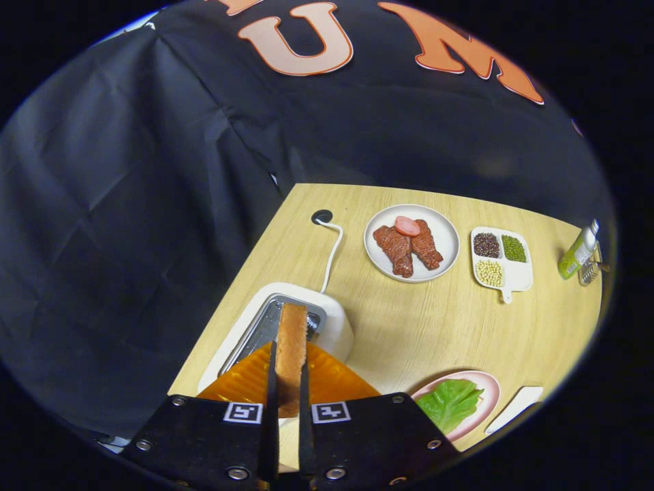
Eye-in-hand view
Question: Camera-to-point at 315,244 range, in m? Just the number.
Answer: 0.528

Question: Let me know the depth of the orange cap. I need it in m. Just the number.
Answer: No orange cap in view

Question: Which of these two is further from the camera: the point at 219,256, the point at 259,321?
Answer: point at 219,256

Question: Can you see a toaster? Return a boolean.
Answer: True

Question: distance camera the bread
I need it in m. Just the number.
Answer: 0.112

